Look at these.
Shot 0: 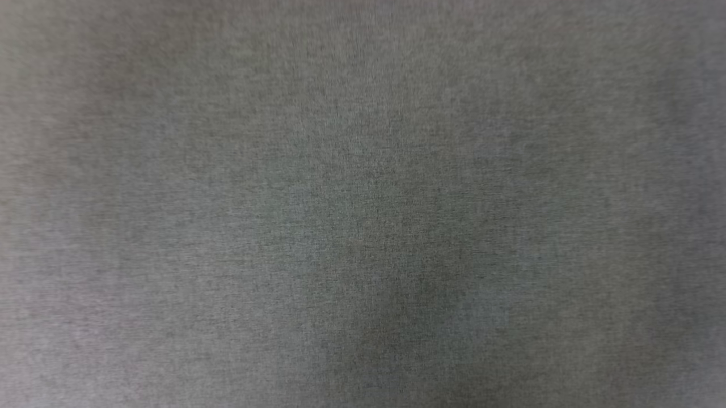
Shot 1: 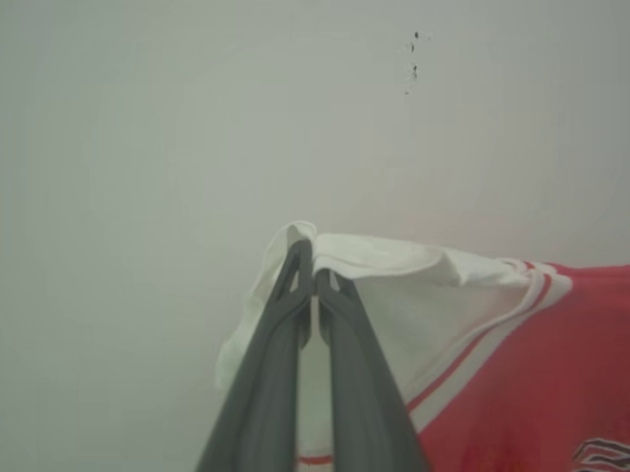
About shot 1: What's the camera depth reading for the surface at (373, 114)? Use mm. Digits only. 319
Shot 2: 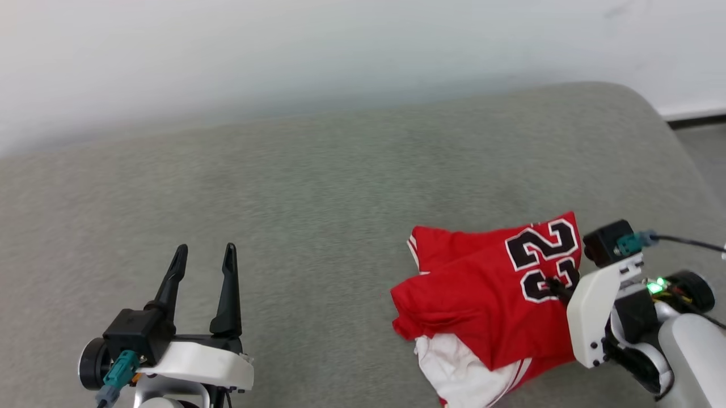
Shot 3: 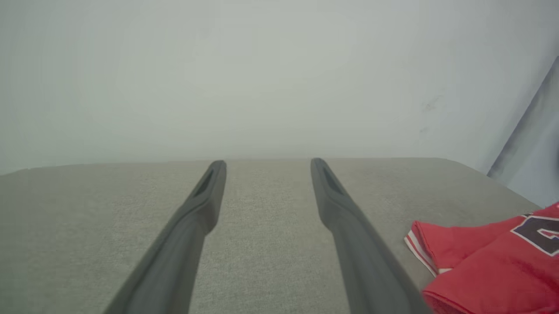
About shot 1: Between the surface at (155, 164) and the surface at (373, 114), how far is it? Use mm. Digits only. 216
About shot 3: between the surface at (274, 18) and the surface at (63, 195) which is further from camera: surface at (274, 18)
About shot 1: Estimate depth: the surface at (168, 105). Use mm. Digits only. 294
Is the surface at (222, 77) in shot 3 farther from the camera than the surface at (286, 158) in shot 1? yes
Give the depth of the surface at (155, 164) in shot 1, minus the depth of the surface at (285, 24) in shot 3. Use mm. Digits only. -224
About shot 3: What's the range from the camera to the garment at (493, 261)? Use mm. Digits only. 234
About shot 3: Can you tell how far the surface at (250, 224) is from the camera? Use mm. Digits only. 290
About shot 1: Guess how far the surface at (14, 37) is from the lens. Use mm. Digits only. 270
